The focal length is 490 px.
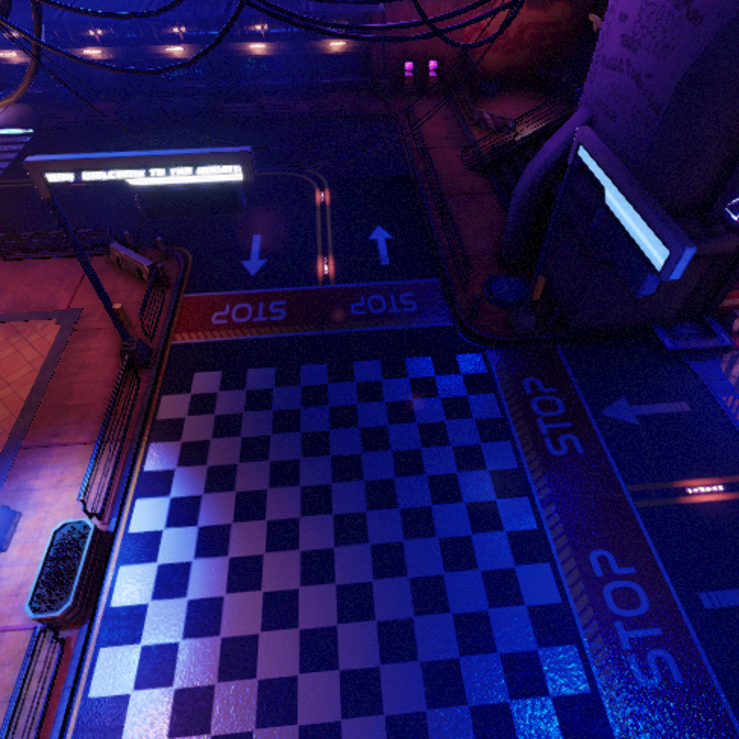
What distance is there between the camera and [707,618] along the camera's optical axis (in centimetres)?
1180

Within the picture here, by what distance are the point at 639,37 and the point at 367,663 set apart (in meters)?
17.4

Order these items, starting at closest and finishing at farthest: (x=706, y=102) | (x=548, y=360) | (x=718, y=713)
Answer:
(x=718, y=713)
(x=706, y=102)
(x=548, y=360)

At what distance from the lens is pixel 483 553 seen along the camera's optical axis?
1282 cm

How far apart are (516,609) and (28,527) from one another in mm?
12822

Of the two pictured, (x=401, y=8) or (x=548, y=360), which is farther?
(x=401, y=8)

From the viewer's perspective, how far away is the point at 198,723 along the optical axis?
10.6 metres

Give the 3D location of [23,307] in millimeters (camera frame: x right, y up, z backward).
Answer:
(-13317, 2435, -18693)

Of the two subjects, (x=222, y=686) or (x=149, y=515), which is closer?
(x=222, y=686)

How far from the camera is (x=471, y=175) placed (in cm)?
2498

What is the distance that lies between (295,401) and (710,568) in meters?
12.3

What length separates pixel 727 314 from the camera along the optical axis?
59.9ft

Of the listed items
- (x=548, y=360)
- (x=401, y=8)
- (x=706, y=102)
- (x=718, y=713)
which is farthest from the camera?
(x=401, y=8)

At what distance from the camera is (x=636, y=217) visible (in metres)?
10.4

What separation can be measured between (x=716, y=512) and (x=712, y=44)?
1171cm

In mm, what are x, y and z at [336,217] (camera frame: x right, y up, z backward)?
(-1579, 7265, -22858)

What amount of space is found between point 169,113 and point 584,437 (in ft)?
97.8

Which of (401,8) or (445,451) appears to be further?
(401,8)

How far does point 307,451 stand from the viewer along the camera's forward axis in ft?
48.5

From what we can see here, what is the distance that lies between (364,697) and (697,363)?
48.7 feet

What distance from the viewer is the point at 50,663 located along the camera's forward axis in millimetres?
10880

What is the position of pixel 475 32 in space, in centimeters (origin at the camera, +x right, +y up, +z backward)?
(680, 2157, -3018)

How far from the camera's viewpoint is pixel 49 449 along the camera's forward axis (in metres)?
14.7
